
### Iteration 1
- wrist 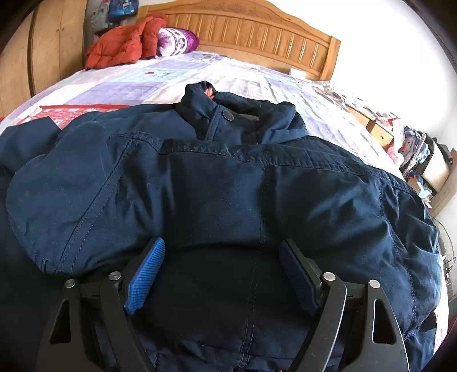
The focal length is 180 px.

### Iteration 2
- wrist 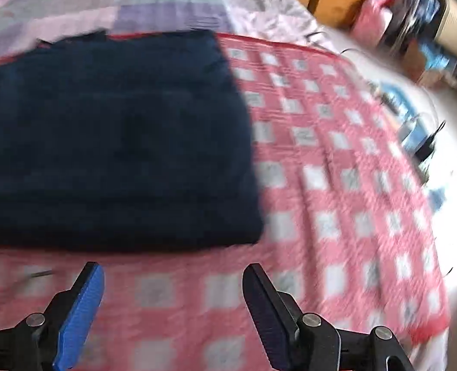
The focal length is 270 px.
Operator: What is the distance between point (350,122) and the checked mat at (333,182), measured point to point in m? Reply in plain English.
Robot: Point (350,122) and the checked mat at (333,182) are 0.186 meters apart.
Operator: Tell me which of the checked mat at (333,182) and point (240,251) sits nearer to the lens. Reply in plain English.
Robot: Between point (240,251) and the checked mat at (333,182), the nearer to the camera turns out to be point (240,251).
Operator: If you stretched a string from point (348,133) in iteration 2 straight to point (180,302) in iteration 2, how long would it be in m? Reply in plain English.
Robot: From point (348,133) in iteration 2 to point (180,302) in iteration 2 it is 0.440 meters.
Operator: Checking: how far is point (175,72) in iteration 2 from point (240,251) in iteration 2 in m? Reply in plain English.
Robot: The 3D distance between point (175,72) in iteration 2 and point (240,251) in iteration 2 comes to 0.289 meters.
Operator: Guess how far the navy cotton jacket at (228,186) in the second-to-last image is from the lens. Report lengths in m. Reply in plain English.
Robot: The navy cotton jacket at (228,186) in the second-to-last image is at a depth of 0.115 meters.
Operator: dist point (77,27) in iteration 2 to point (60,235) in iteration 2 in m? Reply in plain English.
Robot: The straight-line distance between point (77,27) in iteration 2 and point (60,235) in iteration 2 is 0.647 meters.
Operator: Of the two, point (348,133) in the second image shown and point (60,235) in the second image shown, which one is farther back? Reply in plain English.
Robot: Ranking point (348,133) in the second image shown and point (60,235) in the second image shown by depth, the farther comes out as point (348,133) in the second image shown.
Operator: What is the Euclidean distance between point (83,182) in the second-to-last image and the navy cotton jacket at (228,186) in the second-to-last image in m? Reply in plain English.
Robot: The estimated distance from the navy cotton jacket at (228,186) in the second-to-last image to point (83,182) in the second-to-last image is 0.103 meters.
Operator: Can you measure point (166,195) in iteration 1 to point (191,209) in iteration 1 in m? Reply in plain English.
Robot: The distance of point (166,195) in iteration 1 from point (191,209) in iteration 1 is about 0.020 meters.
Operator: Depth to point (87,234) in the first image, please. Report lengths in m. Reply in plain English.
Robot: The camera is separated from point (87,234) in the first image by 0.081 meters.
